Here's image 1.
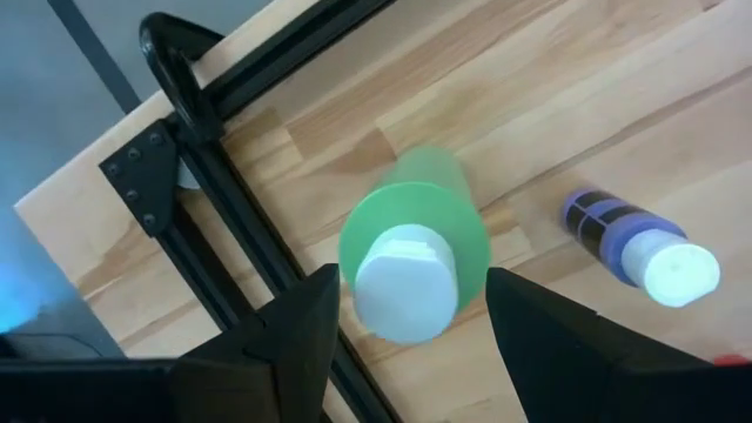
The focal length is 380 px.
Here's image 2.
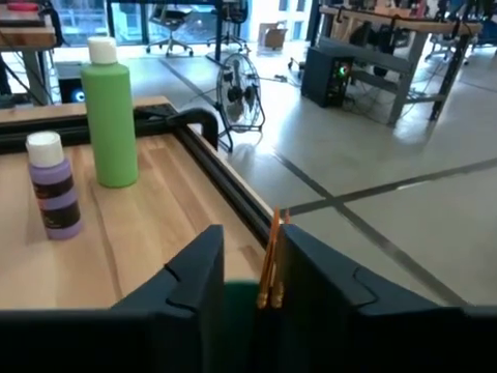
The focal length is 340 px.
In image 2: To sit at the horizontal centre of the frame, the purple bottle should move right.
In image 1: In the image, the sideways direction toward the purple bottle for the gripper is right.
